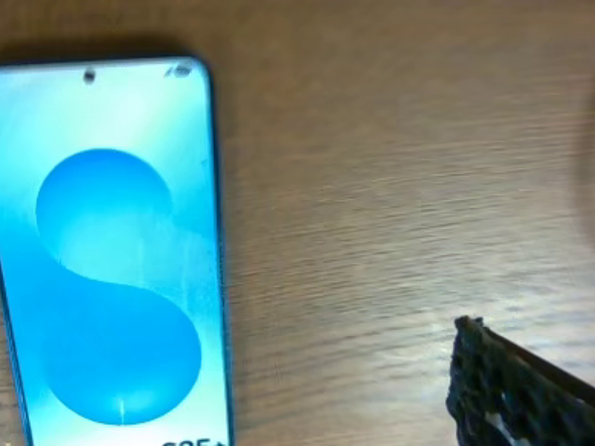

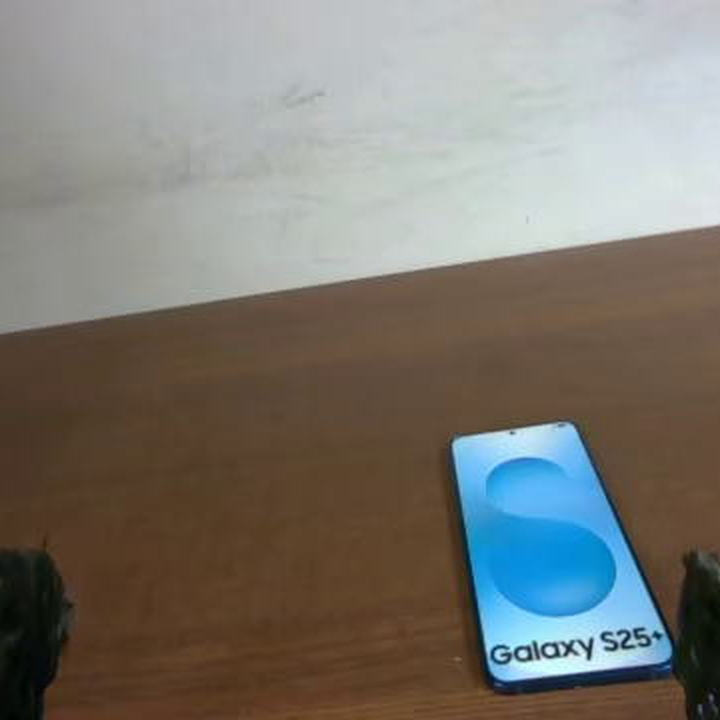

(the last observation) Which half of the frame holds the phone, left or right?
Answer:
Right
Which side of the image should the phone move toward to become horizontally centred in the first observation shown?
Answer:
Right
